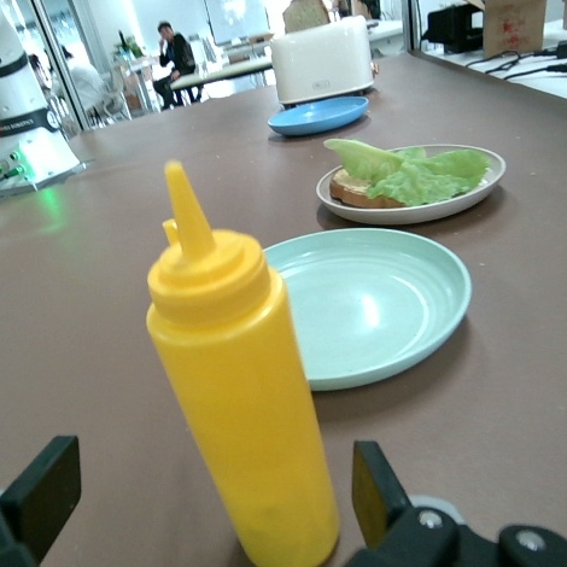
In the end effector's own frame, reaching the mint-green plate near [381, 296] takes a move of 11.3 cm right, 2.4 cm up and 20.0 cm forward.
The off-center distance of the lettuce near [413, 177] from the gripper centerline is 17.6 cm right.
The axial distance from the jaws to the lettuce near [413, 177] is 31.8 cm.
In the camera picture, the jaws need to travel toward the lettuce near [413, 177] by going up.
